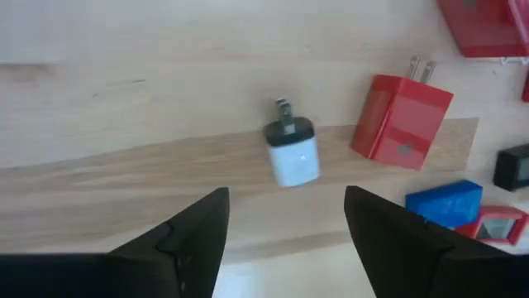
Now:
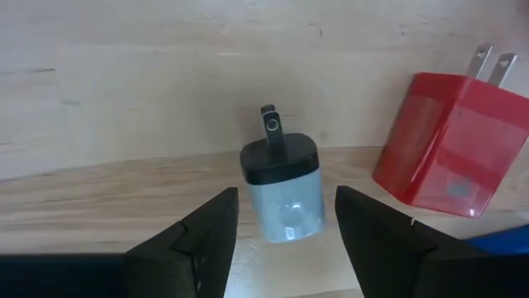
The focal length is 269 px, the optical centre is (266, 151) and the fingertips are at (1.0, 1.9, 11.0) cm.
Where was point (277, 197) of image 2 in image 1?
[288, 155]
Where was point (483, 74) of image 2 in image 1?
[415, 75]
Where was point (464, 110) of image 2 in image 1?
[402, 99]
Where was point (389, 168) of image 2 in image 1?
[360, 139]
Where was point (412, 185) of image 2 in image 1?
[375, 149]
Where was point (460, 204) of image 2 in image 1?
[406, 161]
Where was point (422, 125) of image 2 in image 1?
[378, 109]
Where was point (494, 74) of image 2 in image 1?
[424, 74]
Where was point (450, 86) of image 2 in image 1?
[392, 84]
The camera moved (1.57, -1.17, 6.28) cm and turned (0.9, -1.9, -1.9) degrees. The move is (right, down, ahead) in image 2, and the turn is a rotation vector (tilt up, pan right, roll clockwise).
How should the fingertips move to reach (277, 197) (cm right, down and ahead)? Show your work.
In image 1: (288, 155)
Lens distortion: small
Corrected for the turn = (288, 155) rotated by (-0.9, 1.9, 1.9) degrees = (297, 160)
Disparity in y = 160 − 197 = -37 px
Pixels from centre = 160 − 151 = 9 px
Depth = (focal length × move down − pixels from centre × move ahead) / disparity = (269 × (-1.17) − 9 × 6.28) / (-37) = (-314.73 − 56.52) / (-37) = -371.25 / (-37) = 10.0 cm
Right of the camera = (x − centre x) × depth / focal length = (277 − 266) × 10.0 / 269 = 0.4 cm
Down from the camera = (y − centre y) × depth / focal length = (197 − 151) × 10.0 / 269 = 1.7 cm
From the fingertips = (right, down, depth) − fingertips = (0.4, 1.7, 10.0) − (1.0, 1.9, 11.0) = (-0.6, -0.2, -1.0) cm
Between the fingers? yes
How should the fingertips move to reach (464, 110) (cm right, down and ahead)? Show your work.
In image 1: (402, 99)
Lens distortion: small
Corrected for the turn = (402, 99) rotated by (-0.9, 1.9, 1.9) degrees = (415, 107)
Disparity in x = 415 − 464 = -49 px
Pixels from centre = 415 − 266 = 149 px
Depth = (focal length × move right − pixels from centre × move ahead) / disparity = (269 × 1.57 − 149 × 6.28) / (-49) = (422.33 − 935.72) / (-49) = -513.39 / (-49) = 10.5 cm
Right of the camera ≈ 7.9 cm
Down from the camera ≈ -1.6 cm
From the fingertips = (right, down, depth) − fingertips = (7.9, -1.6, 10.5) − (1.0, 1.9, 11.0) = (6.9, -3.5, -0.5) cm
Between the fingers? no
